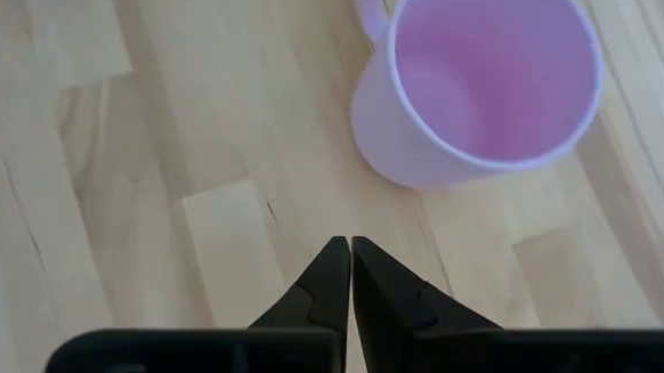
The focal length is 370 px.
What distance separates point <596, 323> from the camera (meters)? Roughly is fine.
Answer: 0.23 meters.
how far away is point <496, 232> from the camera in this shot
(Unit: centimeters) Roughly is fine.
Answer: 23 centimeters.
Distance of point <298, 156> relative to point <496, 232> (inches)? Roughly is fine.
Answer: 5 inches.
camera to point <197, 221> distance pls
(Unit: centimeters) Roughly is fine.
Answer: 20 centimeters.
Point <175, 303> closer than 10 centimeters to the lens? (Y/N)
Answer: N.
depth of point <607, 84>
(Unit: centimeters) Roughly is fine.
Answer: 26 centimeters.
